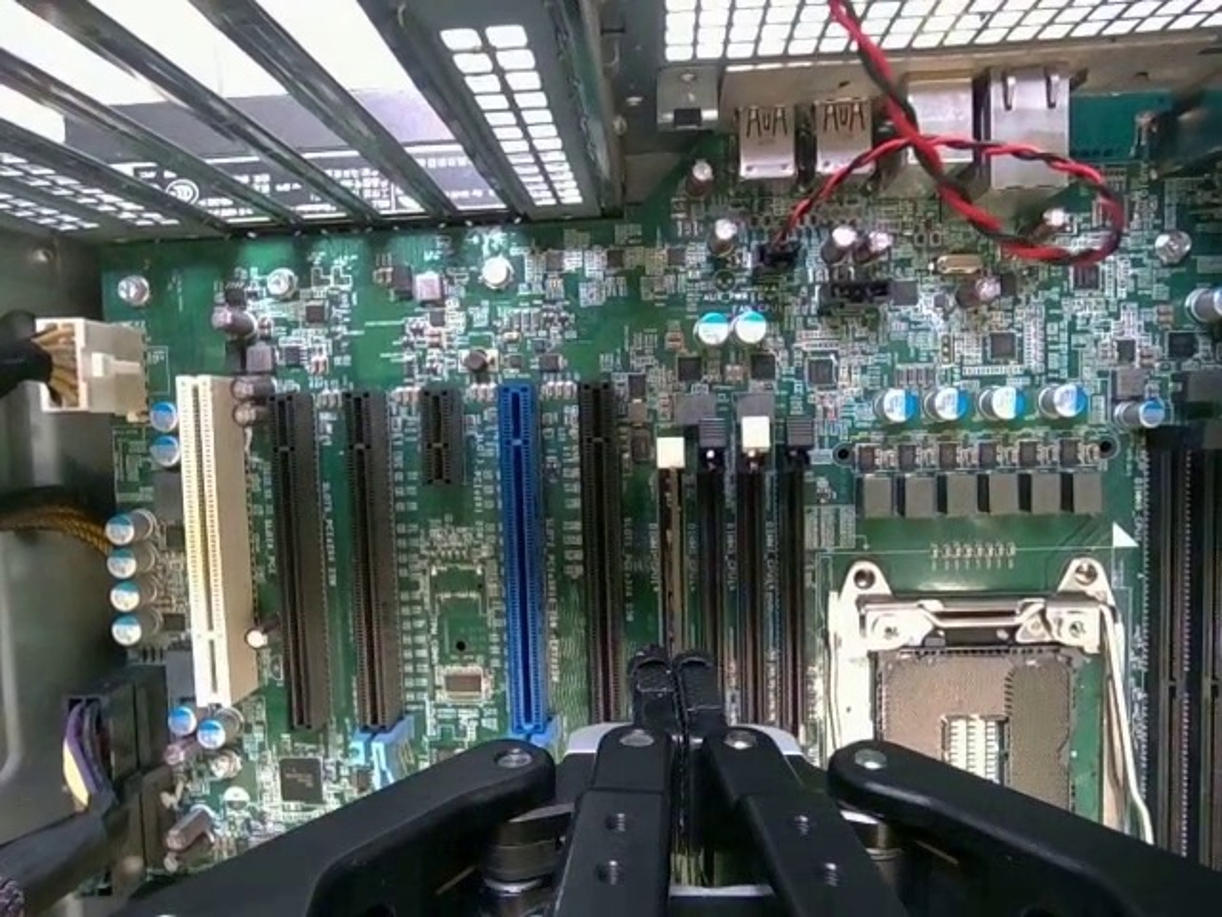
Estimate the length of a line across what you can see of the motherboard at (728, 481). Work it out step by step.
Actual size ≈ 27.8 cm
Edge pixels: (119, 505), (1168, 464)
Size in the image = √((1168 - 119)² + (505 - 464)²) = 1050 px
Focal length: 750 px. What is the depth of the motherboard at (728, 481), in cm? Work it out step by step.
Distance = focal length · actual size / size in the image = 750 · 27.8 / 1050 = 19.9 cm
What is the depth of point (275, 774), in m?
0.211
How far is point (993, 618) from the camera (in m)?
0.191
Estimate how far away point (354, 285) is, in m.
0.201
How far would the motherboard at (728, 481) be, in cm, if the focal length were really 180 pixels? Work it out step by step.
Distance = focal length · actual size / size in the image = 180 · 27.8 / 1050 = 4.8 cm
